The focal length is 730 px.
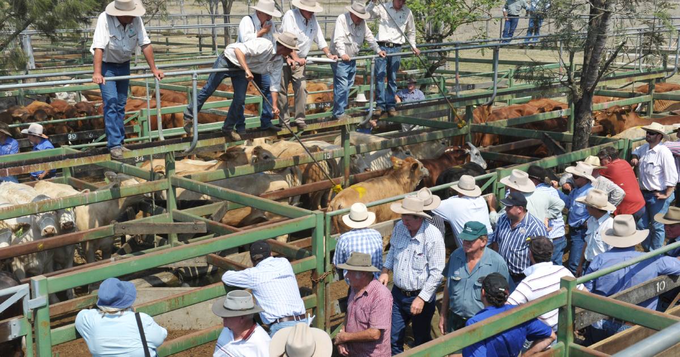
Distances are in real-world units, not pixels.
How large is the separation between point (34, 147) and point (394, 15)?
5798mm

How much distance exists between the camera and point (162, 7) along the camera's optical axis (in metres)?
26.3

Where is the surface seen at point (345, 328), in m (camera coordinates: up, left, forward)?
(-1.18, -0.04, 5.71)

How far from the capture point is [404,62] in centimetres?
1819

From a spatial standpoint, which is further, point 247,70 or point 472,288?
point 247,70

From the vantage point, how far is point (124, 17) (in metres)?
8.04

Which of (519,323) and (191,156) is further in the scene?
(191,156)

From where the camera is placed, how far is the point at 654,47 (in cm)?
1182

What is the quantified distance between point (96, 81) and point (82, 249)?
2.50m

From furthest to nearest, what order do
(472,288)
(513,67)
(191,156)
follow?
(513,67) → (191,156) → (472,288)

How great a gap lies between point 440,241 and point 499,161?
22.0 ft

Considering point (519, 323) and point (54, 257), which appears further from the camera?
point (54, 257)

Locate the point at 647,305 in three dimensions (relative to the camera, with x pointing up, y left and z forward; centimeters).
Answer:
(-102, -247, 585)

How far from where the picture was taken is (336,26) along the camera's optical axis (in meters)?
10.4

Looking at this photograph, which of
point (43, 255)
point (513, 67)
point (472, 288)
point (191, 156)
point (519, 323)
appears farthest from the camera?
point (513, 67)

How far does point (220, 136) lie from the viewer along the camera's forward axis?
30.1ft

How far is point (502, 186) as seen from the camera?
8.71 metres

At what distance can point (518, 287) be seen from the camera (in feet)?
17.7

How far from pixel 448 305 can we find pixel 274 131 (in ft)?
14.1

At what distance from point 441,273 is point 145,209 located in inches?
204

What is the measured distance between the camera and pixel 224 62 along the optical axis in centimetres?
901

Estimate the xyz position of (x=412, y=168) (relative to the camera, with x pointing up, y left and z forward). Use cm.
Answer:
(15, -106, 1055)

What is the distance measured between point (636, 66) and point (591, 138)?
8.34m
